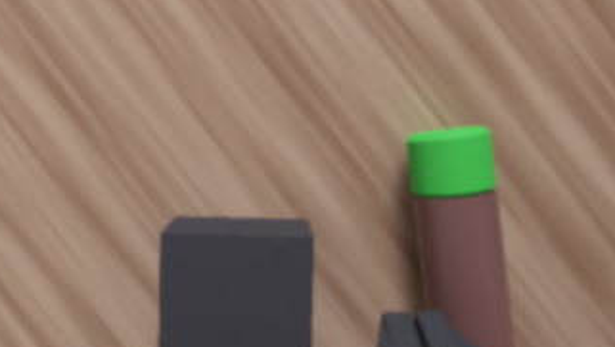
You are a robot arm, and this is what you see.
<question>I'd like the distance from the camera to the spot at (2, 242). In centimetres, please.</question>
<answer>That's 11.8 cm.</answer>
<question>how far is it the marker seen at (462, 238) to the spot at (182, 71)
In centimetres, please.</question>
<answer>Approximately 6.6 cm.</answer>
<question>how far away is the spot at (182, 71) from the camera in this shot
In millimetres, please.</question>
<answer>118 mm from the camera.</answer>
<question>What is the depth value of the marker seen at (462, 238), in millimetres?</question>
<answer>Looks like 109 mm.</answer>
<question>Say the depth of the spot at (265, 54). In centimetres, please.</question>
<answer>Somewhere near 11.8 cm.</answer>
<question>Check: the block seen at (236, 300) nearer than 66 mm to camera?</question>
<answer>no</answer>
